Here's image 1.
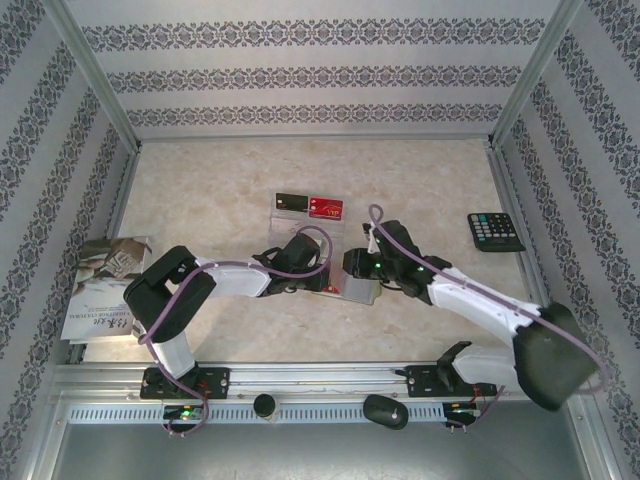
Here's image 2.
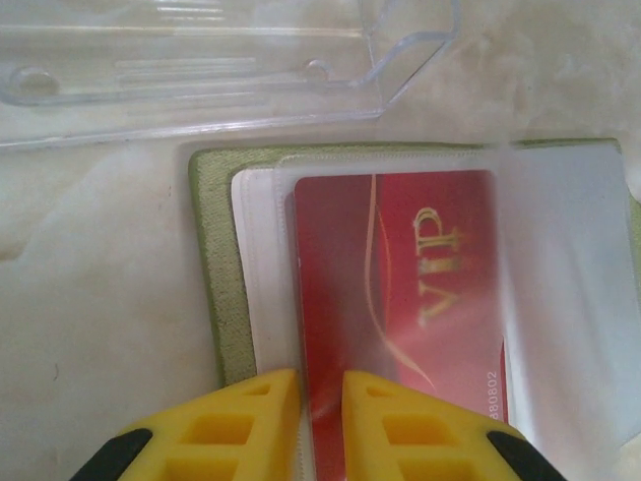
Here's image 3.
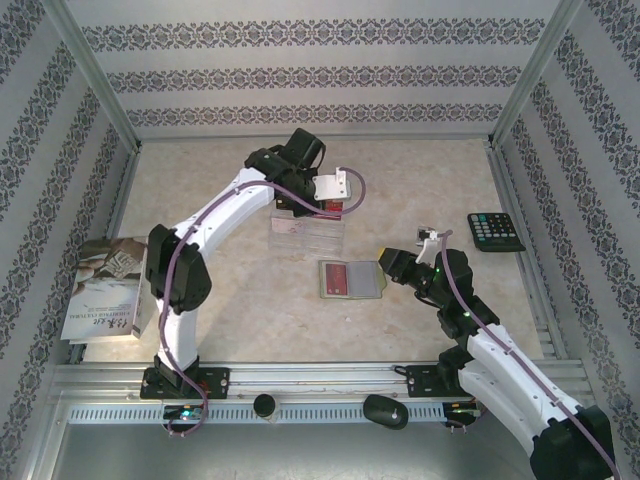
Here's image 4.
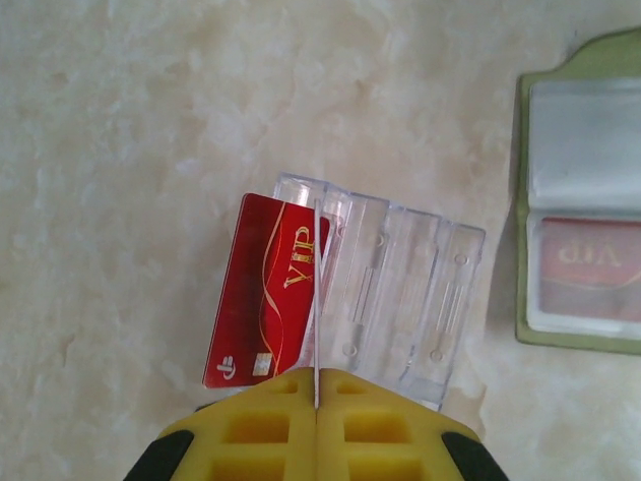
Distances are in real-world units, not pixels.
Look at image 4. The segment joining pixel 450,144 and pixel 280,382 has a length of 211 millimetres.
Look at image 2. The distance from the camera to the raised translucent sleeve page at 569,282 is 134 millimetres.
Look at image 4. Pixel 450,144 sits 251 millimetres from the camera.
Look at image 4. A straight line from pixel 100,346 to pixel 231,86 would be 228 millimetres long.
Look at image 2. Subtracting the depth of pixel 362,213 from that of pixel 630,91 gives 59 millimetres.
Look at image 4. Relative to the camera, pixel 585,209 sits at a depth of 222 millimetres.
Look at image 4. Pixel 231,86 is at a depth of 291 millimetres.
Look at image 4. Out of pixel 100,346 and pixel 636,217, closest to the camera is pixel 636,217.
